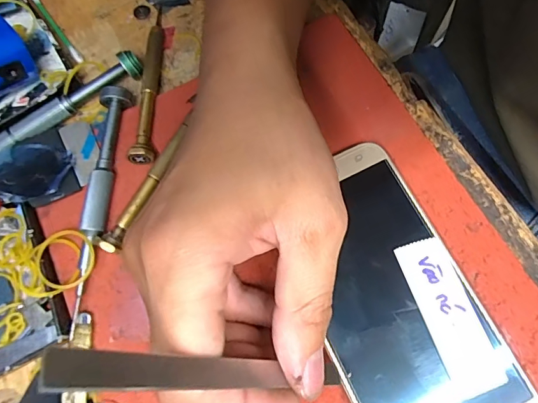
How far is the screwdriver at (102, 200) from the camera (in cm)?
21.4
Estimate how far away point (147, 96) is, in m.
0.237
